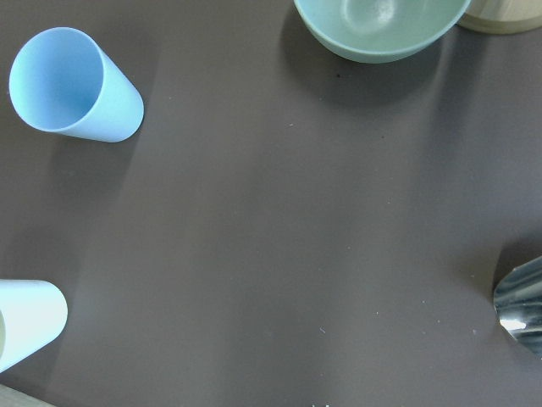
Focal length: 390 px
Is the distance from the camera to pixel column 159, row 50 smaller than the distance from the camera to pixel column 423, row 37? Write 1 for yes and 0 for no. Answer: 0
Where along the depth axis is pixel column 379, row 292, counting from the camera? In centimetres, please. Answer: 32.1
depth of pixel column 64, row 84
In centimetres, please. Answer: 32.0
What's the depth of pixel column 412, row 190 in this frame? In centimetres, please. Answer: 32.3
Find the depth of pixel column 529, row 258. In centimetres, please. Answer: 30.8
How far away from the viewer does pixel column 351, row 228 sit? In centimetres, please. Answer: 32.7
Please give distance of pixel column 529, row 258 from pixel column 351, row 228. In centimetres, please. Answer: 14.0
